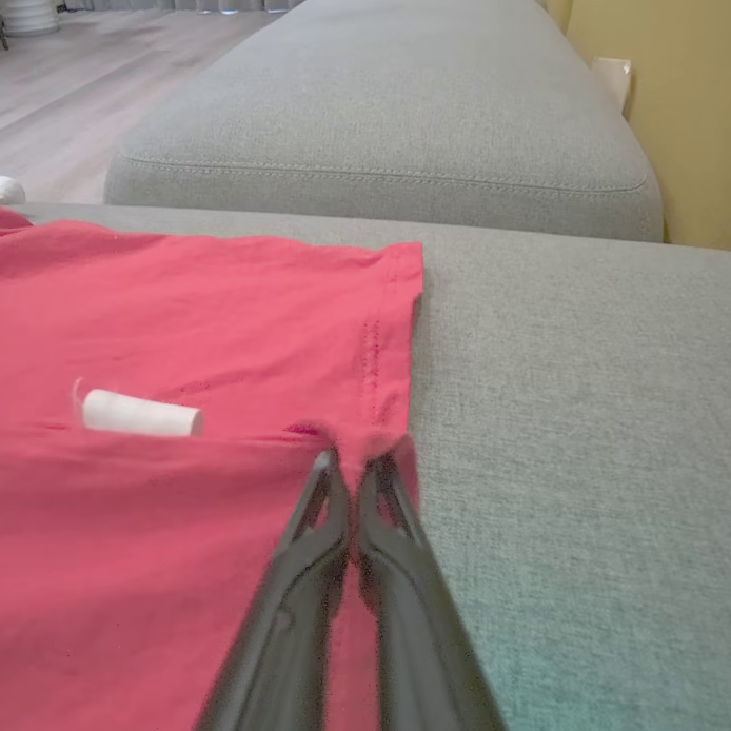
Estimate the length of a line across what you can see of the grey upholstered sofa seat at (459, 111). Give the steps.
Real size ≈ 47.6 cm
Edges: (179, 92), (624, 123)
Size in the image = √((624 - 179)² + (123 - 92)²) = 446 px
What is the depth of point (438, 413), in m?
0.18
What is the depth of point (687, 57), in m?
0.51
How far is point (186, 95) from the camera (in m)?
0.55
